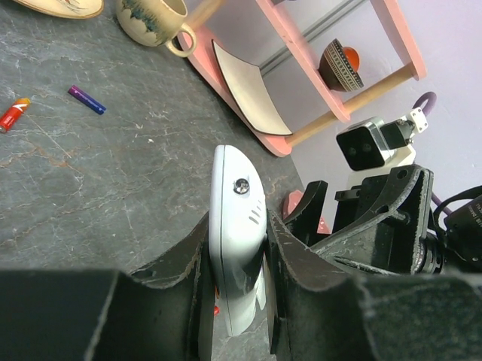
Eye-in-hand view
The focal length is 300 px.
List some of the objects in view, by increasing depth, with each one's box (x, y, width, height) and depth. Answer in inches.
- red orange battery: [0, 98, 31, 35]; 10.5 in
- purple battery: [68, 85, 38, 30]; 13.3 in
- beige ceramic mug: [116, 0, 81, 57]; 17.4 in
- pink wooden shelf rack: [188, 0, 238, 156]; 19.6 in
- black patterned bowl: [319, 39, 45, 53]; 22.5 in
- orange ball: [343, 47, 17, 25]; 23.4 in
- pink plastic object: [178, 26, 113, 131]; 23.4 in
- beige rectangular plate: [212, 41, 80, 95]; 26.8 in

